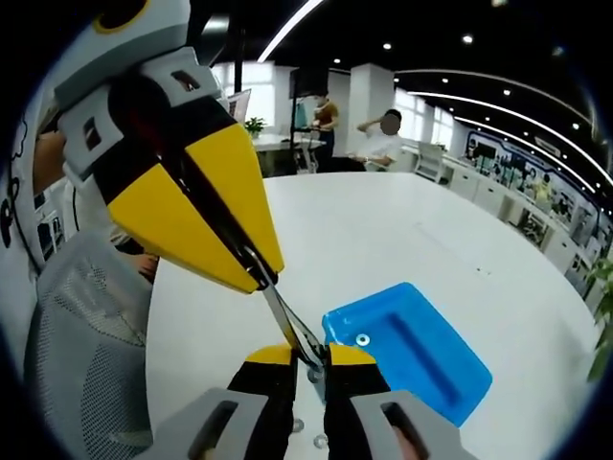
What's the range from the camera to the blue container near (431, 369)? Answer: 0.166 meters
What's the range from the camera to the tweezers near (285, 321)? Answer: 0.076 meters
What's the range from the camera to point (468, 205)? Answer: 0.667 meters
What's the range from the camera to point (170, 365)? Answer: 0.159 meters
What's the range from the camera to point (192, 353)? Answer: 0.181 meters
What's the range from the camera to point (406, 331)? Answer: 0.211 meters
